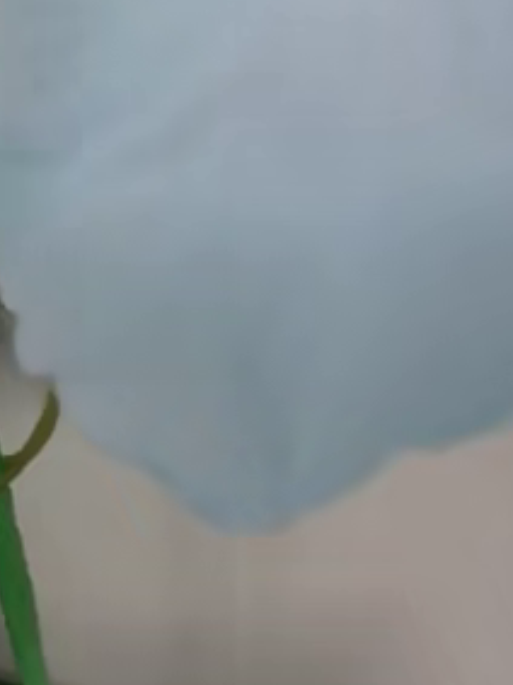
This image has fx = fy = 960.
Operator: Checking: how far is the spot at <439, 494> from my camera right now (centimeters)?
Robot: It's 15.8 cm away.
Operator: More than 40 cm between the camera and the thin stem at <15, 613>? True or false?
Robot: False.
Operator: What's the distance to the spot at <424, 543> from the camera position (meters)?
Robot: Depth: 0.161 m.
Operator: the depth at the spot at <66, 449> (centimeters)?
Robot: Maybe 16.0 cm.
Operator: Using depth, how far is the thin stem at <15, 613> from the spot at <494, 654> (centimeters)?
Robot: roughly 8.1 cm
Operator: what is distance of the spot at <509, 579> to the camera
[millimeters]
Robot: It's roughly 161 mm from the lens.
